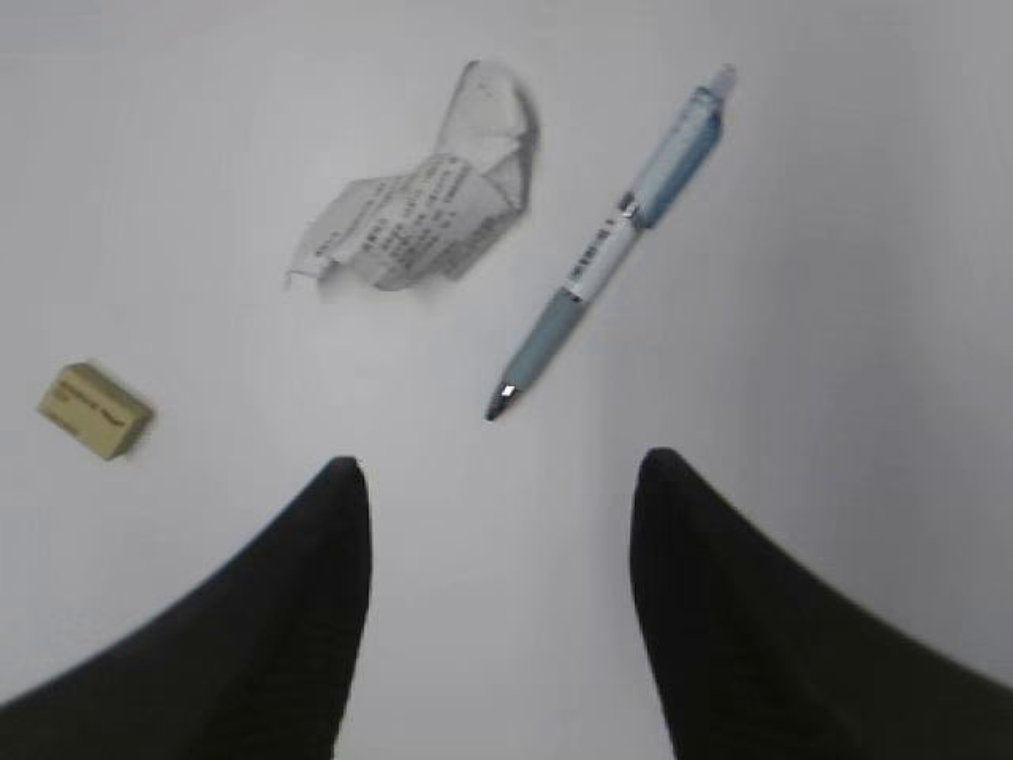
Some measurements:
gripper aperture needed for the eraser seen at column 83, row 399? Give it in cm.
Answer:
2cm
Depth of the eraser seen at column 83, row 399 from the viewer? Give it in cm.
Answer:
28cm
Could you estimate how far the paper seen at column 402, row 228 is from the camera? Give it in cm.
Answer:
24cm
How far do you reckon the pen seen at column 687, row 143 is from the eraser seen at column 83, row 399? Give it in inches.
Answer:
9in
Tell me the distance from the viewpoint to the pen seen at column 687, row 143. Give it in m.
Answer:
0.26m
